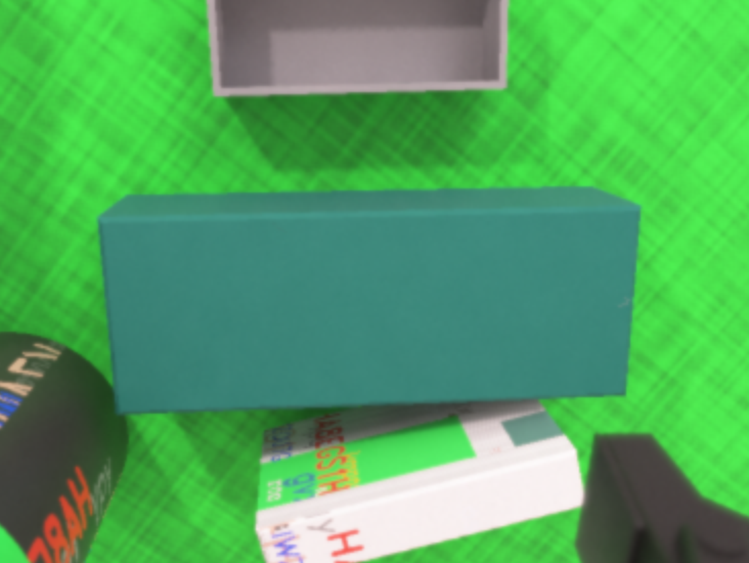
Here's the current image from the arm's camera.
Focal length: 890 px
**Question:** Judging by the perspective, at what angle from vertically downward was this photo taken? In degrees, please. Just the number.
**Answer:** 14

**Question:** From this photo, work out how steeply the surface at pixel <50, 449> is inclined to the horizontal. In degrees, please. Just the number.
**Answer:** 90

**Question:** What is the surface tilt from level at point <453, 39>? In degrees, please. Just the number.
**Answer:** 0

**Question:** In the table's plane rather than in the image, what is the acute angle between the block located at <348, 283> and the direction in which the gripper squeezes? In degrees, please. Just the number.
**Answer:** 2

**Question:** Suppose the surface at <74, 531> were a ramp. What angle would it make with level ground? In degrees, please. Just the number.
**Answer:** 90

